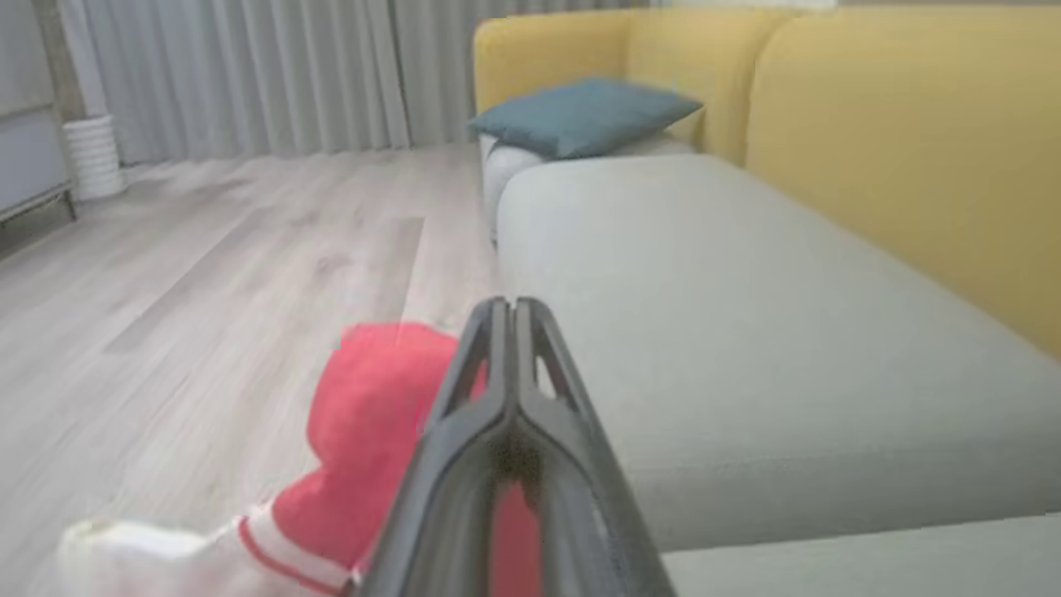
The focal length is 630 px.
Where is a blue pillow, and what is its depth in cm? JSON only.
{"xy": [590, 117], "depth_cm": 163.8}
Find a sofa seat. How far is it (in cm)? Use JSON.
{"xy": [825, 405], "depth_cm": 58.7}
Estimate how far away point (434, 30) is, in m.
3.526
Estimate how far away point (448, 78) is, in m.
3.614
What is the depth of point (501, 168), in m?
1.696
